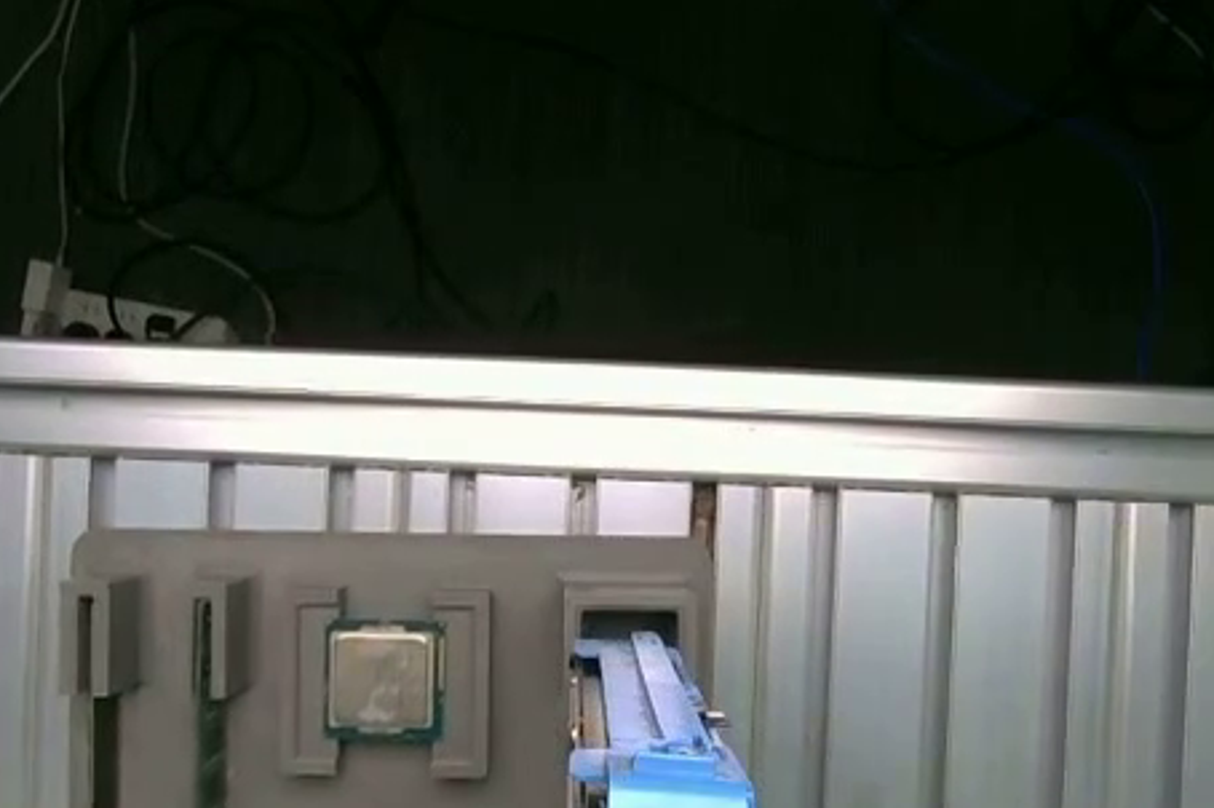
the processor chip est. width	3.6 centimetres.
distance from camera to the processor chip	32.8 centimetres.
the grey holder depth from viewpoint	34.1 centimetres.
